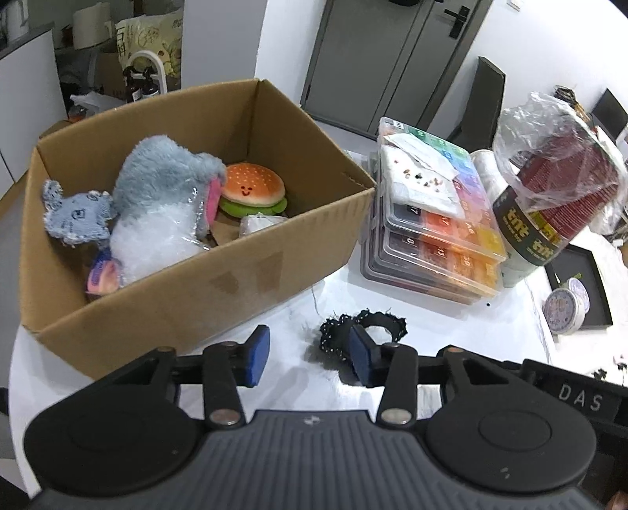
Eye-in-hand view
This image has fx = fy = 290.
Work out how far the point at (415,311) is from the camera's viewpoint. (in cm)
Roughly 24.5 cm.
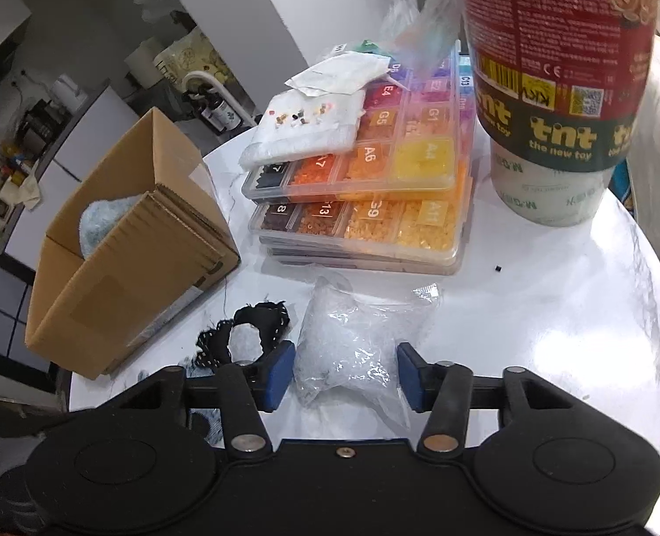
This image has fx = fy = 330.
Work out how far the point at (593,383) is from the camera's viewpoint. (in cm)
Roughly 12.0 cm.
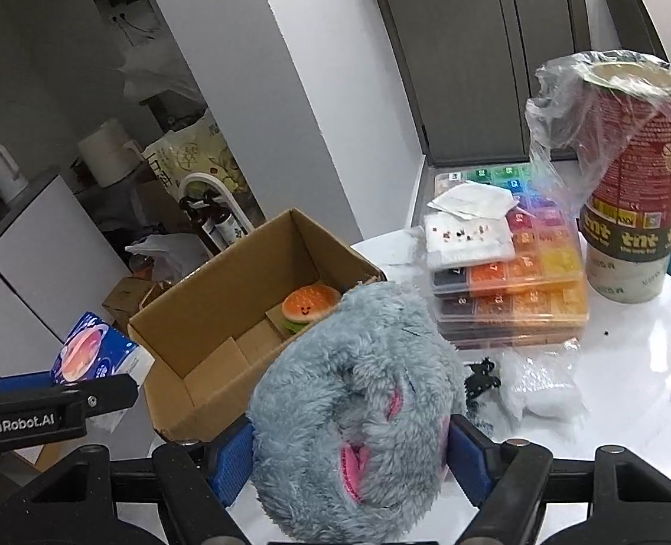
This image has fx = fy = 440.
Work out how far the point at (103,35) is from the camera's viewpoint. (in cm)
Roughly 162.7 cm.
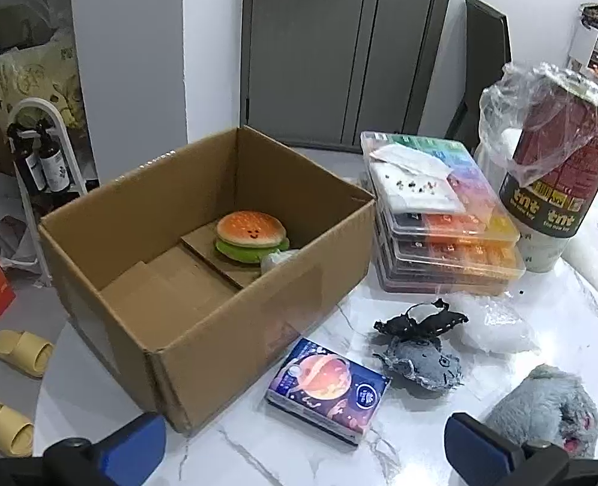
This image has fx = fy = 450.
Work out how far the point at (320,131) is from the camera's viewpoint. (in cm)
Roughly 197.2 cm.
